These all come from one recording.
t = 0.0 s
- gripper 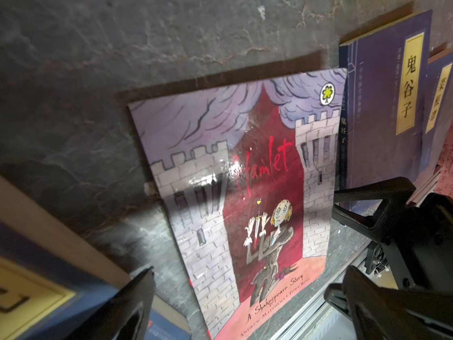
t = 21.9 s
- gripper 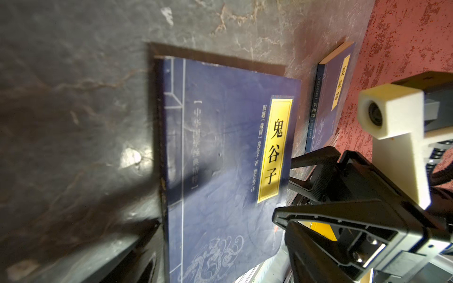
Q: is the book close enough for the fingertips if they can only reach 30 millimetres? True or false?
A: false
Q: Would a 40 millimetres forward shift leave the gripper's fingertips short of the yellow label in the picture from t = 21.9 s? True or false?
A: true
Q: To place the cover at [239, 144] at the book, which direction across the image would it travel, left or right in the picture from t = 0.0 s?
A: right
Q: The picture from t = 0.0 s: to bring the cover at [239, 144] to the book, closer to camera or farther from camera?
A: farther
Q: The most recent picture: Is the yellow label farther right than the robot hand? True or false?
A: true
